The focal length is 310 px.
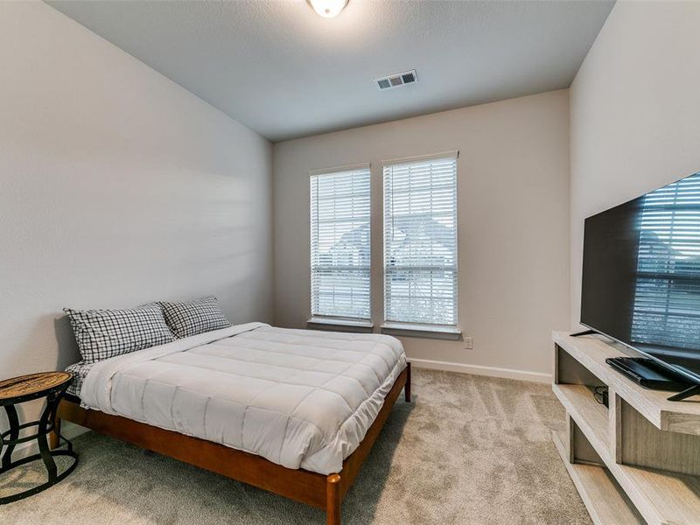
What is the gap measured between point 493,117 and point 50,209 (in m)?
3.88

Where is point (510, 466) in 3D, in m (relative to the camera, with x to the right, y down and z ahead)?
(0.95, 1.21, 1.81)

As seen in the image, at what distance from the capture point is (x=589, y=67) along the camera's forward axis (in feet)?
8.04

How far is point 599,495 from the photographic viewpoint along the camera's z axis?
147 centimetres

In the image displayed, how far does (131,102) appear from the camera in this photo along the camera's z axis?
2572 millimetres

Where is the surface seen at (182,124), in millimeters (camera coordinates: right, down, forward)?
(-1636, -1343, 2995)

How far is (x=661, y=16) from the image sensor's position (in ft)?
5.06

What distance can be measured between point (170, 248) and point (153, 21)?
175 centimetres

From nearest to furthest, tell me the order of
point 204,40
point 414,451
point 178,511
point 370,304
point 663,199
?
point 663,199
point 178,511
point 414,451
point 204,40
point 370,304

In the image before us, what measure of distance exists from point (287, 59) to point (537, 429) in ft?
11.4

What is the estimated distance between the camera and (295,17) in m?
2.11

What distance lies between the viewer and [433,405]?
259 centimetres

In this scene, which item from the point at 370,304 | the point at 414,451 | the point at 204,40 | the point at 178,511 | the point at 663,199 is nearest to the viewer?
the point at 663,199

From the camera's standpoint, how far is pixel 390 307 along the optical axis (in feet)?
12.1

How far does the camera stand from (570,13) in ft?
6.80

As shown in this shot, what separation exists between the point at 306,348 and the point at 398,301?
1.68m

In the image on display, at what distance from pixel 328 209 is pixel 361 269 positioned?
90 cm

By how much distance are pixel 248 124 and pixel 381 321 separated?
2905mm

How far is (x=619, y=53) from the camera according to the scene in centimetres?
197

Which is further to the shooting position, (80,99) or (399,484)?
(80,99)

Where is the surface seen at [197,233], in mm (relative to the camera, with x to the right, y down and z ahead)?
(-1565, -298, 3144)

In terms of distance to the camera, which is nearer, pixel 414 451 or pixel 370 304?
pixel 414 451

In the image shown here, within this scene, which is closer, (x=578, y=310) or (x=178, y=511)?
(x=178, y=511)
